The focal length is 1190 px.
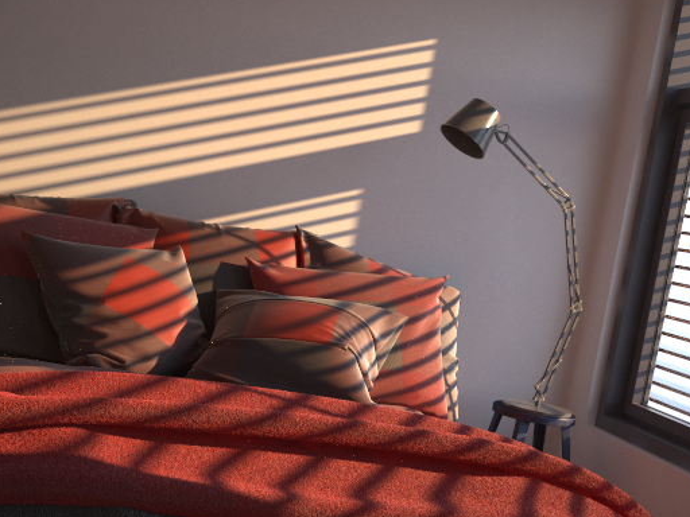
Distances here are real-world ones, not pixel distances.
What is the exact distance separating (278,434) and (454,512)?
0.44 m

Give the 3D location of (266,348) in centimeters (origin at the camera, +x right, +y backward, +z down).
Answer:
(-24, -371, 28)

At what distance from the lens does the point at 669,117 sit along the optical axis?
192 inches

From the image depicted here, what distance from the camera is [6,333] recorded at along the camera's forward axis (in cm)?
374

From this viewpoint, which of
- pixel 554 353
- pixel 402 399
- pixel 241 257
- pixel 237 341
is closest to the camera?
pixel 237 341

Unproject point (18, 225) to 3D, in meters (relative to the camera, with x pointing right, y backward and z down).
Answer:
(-1.04, -3.93, -0.10)

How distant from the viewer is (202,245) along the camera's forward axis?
4.32m

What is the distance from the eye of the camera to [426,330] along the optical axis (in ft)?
13.8

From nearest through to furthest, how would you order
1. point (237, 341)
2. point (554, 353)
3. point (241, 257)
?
point (237, 341)
point (241, 257)
point (554, 353)

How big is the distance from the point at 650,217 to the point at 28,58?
2492 mm

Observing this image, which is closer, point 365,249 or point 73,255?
point 73,255

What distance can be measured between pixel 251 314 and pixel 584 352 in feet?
5.88

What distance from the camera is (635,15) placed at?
5.06 metres

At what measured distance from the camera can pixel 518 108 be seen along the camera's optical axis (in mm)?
4956

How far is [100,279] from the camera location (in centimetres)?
379

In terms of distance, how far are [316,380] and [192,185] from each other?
50.2 inches

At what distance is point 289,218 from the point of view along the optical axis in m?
4.74

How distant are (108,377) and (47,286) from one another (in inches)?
33.6

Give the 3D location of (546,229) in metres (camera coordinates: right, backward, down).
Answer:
(0.86, -5.04, -0.12)

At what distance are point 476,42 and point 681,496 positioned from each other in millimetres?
1988

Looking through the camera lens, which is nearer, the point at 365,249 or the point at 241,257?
the point at 241,257

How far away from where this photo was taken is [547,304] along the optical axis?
5.07m

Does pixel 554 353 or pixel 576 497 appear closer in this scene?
pixel 576 497
